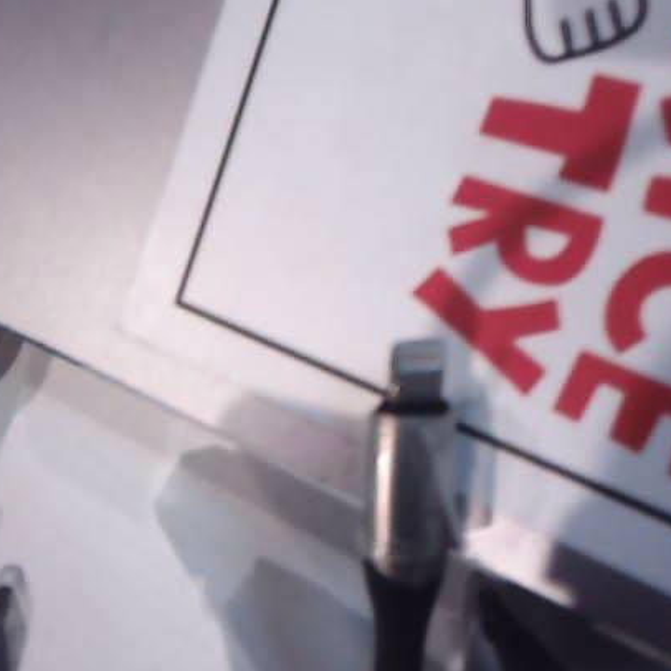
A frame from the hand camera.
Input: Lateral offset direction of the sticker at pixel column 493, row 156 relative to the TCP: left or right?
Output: Going by the photo, right.
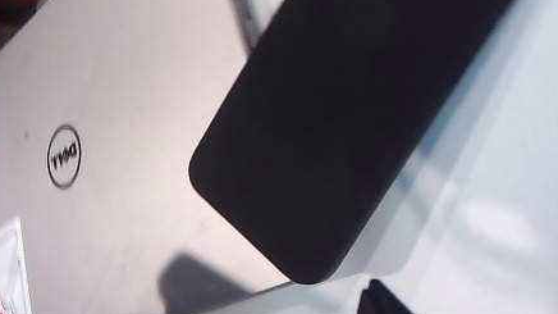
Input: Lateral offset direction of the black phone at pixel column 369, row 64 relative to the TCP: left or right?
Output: Going by the photo, right.
